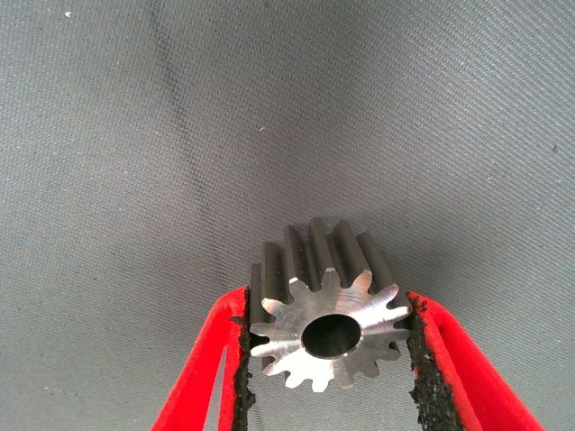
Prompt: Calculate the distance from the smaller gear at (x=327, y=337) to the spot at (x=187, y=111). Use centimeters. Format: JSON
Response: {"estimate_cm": 6.6}

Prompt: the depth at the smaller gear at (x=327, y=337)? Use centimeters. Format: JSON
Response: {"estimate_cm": 8.9}

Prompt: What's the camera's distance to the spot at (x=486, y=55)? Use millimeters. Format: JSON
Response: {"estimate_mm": 84}

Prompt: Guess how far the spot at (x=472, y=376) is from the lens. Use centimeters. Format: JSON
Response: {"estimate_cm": 6.9}

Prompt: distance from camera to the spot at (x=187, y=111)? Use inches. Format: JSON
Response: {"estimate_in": 3.3}

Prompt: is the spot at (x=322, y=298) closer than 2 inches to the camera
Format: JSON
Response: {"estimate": false}

